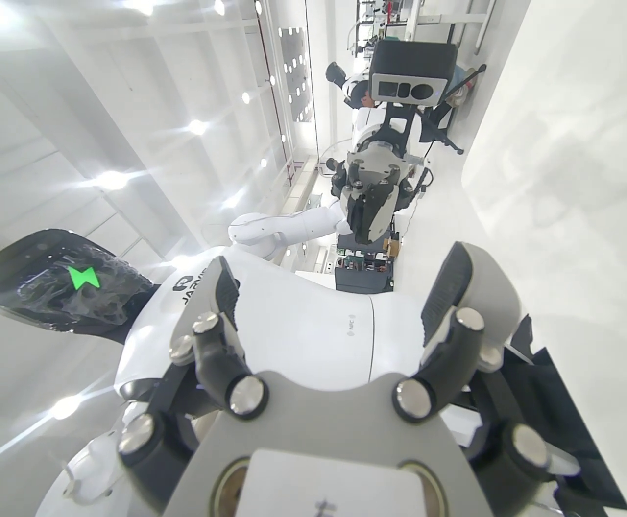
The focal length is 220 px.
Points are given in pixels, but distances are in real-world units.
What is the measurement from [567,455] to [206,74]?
601.7 centimetres

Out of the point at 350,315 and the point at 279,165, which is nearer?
the point at 350,315

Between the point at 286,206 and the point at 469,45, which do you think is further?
the point at 286,206

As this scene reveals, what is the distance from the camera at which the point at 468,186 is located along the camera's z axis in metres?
0.541

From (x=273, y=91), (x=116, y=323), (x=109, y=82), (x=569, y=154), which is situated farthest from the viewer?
(x=273, y=91)

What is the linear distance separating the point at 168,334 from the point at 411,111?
1.495 feet

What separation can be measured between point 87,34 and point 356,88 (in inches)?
141.04

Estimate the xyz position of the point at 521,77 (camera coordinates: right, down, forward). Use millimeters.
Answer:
(337, -292, 388)

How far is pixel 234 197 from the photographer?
5330 millimetres

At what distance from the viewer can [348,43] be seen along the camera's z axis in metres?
5.214

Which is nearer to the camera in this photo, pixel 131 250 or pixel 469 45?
pixel 469 45

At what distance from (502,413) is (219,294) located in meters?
0.106

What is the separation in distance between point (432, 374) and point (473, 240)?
81.33 inches

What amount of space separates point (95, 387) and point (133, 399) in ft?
14.682

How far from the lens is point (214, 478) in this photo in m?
0.047

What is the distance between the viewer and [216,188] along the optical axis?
4.822 meters

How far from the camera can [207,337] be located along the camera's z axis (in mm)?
74

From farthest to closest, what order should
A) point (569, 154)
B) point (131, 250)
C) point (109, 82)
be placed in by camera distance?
point (131, 250) → point (109, 82) → point (569, 154)

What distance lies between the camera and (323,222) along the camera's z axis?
598 millimetres

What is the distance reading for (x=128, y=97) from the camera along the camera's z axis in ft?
10.671

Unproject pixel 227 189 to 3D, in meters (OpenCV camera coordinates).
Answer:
(-2.457, -1.213, 5.094)

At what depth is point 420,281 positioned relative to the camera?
304.8 cm

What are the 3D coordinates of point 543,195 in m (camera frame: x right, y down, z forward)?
(0.304, -0.067, 0.314)
